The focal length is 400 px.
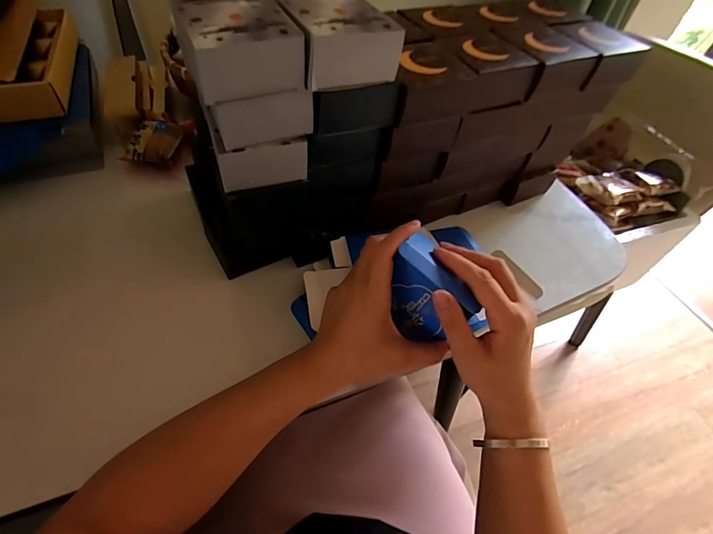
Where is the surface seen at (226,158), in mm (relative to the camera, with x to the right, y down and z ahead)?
(-120, -100, 357)

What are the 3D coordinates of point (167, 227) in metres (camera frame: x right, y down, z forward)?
(-0.310, -0.065, 0.627)

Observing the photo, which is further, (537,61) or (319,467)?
(319,467)

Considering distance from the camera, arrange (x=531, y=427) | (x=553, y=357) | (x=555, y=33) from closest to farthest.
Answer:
1. (x=531, y=427)
2. (x=555, y=33)
3. (x=553, y=357)

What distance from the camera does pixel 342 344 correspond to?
1.143ft

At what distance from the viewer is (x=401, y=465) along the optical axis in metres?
0.57

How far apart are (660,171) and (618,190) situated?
0.16 metres

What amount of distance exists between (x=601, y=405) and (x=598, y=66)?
1050mm

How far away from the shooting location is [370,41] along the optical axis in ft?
1.07

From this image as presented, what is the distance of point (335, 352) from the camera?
1.146ft

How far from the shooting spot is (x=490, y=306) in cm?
33.2

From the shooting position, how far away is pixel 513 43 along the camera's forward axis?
0.46m

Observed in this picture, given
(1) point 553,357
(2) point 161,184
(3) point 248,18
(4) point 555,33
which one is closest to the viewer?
(3) point 248,18

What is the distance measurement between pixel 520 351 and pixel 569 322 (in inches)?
46.01

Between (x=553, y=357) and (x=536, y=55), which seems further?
(x=553, y=357)

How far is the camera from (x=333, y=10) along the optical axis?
335 mm

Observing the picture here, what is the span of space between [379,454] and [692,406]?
118.5 centimetres

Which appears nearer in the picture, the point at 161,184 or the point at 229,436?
the point at 229,436

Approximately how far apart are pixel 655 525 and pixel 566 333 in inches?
20.06

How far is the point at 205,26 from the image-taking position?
288mm

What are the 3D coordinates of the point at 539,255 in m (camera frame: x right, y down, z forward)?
(0.249, -0.017, 0.571)

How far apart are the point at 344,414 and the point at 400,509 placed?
0.451 ft

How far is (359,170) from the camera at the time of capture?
45.2 centimetres
